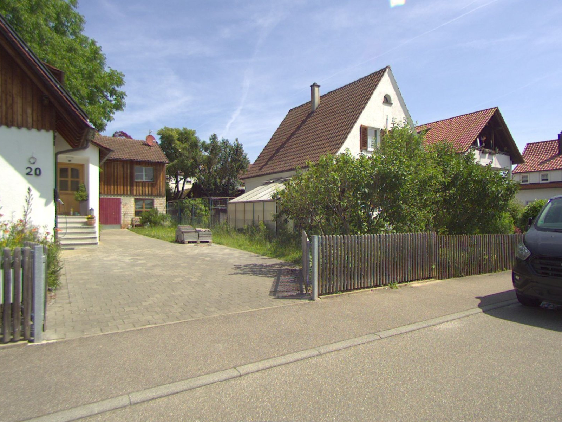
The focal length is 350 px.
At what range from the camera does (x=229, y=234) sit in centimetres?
1533

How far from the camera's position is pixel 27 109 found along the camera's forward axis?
32.8ft

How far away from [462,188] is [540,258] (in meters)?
5.15

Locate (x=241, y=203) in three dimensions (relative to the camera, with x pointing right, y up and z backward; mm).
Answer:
(-2116, 363, -18164)

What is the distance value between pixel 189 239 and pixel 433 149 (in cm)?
1003

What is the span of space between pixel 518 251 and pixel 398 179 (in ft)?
10.9

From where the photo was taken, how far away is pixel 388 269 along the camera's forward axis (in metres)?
7.35

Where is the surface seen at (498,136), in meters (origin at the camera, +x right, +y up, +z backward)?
(18.65, 6.09, -30.42)

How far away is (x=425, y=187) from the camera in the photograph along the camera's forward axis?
9572mm

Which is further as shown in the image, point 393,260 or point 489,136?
point 489,136

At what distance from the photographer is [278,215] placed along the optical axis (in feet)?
51.4

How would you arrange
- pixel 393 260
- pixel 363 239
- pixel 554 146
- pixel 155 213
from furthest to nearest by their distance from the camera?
pixel 554 146 > pixel 155 213 > pixel 393 260 > pixel 363 239

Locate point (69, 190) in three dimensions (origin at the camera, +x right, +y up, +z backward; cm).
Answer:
(-865, 81, -1383)

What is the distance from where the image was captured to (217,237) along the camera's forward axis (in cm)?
1473

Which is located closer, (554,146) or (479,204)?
(479,204)

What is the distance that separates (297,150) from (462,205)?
36.8 ft

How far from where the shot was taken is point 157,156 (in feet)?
85.8

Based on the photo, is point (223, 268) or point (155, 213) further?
point (155, 213)

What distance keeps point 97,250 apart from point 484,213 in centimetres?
1191

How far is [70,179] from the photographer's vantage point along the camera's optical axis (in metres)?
15.0

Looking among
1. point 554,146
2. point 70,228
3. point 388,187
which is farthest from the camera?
point 554,146

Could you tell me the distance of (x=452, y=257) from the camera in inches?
340

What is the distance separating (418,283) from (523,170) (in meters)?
37.0
